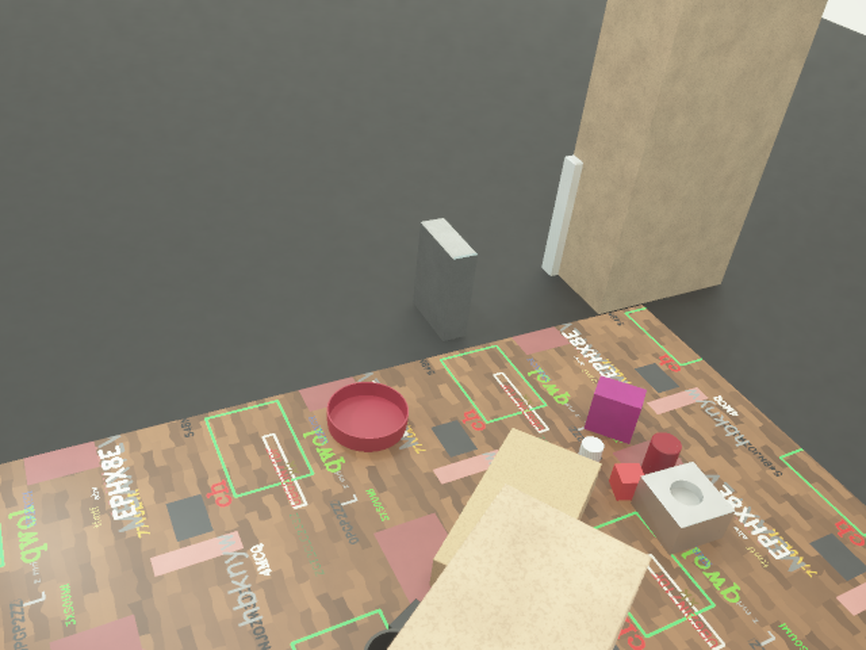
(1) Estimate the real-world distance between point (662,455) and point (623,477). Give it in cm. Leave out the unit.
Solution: 5.0
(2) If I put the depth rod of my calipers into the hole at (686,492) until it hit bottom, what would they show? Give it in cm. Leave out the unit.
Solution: 1.0
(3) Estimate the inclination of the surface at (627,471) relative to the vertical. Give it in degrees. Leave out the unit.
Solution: 89
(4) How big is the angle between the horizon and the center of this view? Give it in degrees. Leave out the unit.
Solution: 37
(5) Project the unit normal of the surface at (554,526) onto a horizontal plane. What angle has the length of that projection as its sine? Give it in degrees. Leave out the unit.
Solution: 0
